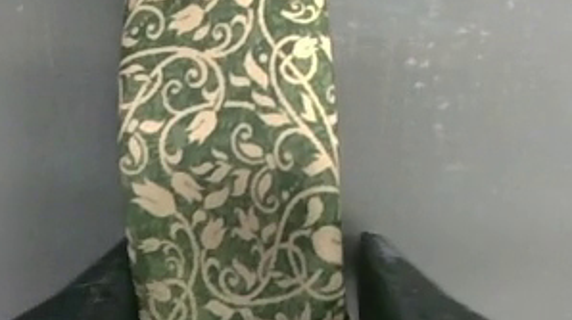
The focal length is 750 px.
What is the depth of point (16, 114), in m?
0.15
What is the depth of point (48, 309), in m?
0.10
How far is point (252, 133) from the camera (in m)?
0.12
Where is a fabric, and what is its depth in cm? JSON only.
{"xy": [227, 94], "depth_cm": 12.2}
